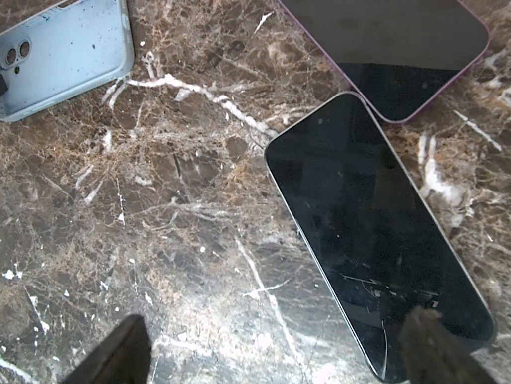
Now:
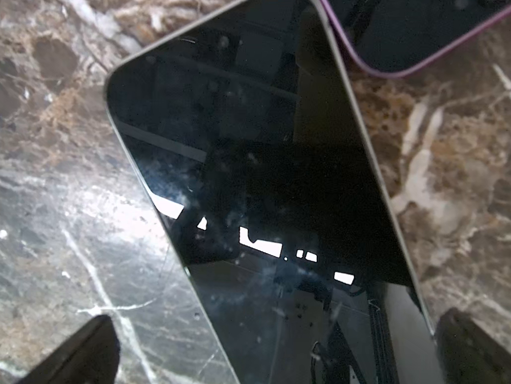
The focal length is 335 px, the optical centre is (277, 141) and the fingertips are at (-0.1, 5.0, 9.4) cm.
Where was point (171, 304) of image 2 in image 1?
[300, 280]
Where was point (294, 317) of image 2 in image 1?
[377, 268]
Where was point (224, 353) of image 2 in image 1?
[339, 306]
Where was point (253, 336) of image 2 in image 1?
[353, 286]
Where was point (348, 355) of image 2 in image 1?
[416, 291]
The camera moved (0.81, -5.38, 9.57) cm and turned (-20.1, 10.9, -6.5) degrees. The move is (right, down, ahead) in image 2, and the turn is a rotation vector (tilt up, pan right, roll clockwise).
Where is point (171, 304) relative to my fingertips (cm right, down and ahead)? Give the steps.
Same point in image 1: (300, 280)
Lens distortion: small
Corrected for the turn = (300, 280) rotated by (20.1, -10.9, 6.5) degrees = (228, 154)
Parallax in y = 154 − 304 = -150 px
Pixels from centre = 154 − 141 = 13 px
Depth = (focal length × move down − pixels from centre × move ahead) ÷ parallax = (335 × (-5.38) − 13 × 9.57) ÷ (-150) = (-1802.3 − 124.41) ÷ (-150) = -1926.71 ÷ (-150) = 12.8 cm
Right of the camera ≈ -4.1 cm
Down from the camera ≈ 5.9 cm
From the fingertips = (right, down, depth) − fingertips = (-4.1, 5.9, 12.8) − (-0.1, 5.0, 9.4) = (-4.0, 0.9, 3.4) cm
If I closed now, would that point be between the fingertips? no
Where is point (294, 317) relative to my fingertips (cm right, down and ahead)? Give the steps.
Same point in image 1: (377, 268)
Lens distortion: small
Corrected for the turn = (377, 268) rotated by (20.1, -10.9, 6.5) degrees = (299, 149)
Parallax in y = 149 − 317 = -168 px
Pixels from centre = 149 − 141 = 8 px
Depth = (focal length × move down − pixels from centre × move ahead) ÷ parallax = (335 × (-5.38) − 8 × 9.57) ÷ (-168) = (-1802.3 − 76.56) ÷ (-168) = -1878.86 ÷ (-168) = 11.2 cm
Right of the camera ≈ 0.5 cm
Down from the camera ≈ 5.5 cm
From the fingertips = (right, down, depth) − fingertips = (0.5, 5.5, 11.2) − (-0.1, 5.0, 9.4) = (0.6, 0.5, 1.8) cm
If I closed now, would that point be between the fingertips? maybe
